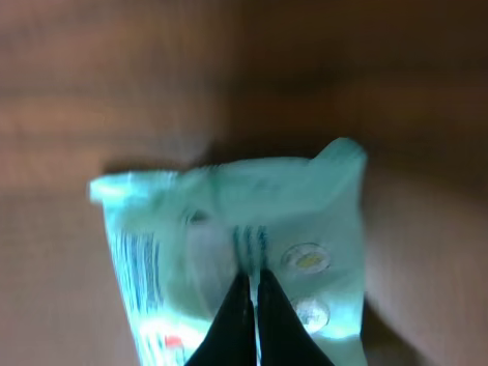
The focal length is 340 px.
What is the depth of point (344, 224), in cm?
10.3
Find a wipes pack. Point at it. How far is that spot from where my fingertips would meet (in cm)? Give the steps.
Where the fingertips would meet: pixel (243, 301), depth ≈ 9.5 cm
Wipes pack: pixel (207, 222), depth ≈ 10.3 cm
Ahead = object depth - fingertip depth = 10.3 - 9.5 = 0.8 cm
Right of the fingertips ≈ -1.1 cm
Down from the fingertips ≈ -2.1 cm
Straight-line distance = √(ahead² + right² + down²) = √(0.8² + (-1.1)² + (-2.1)²) = 2.5 cm
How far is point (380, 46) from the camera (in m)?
0.095
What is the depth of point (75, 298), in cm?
13.1
